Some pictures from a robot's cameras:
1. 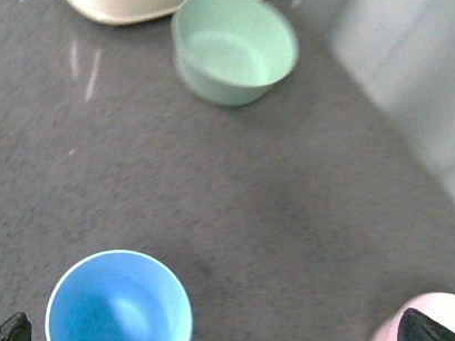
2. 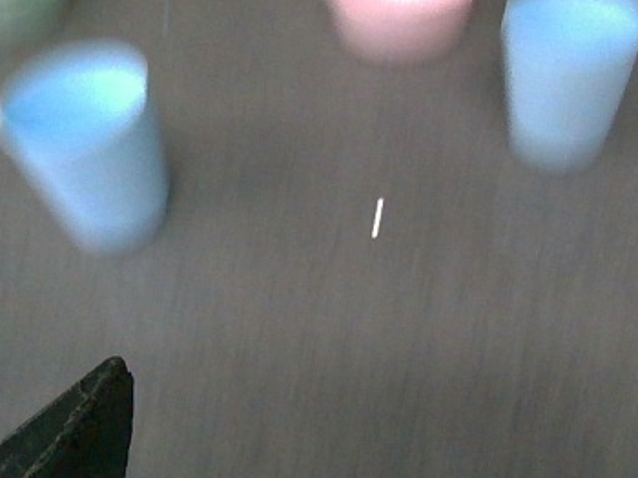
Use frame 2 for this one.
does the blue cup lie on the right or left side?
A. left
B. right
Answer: B
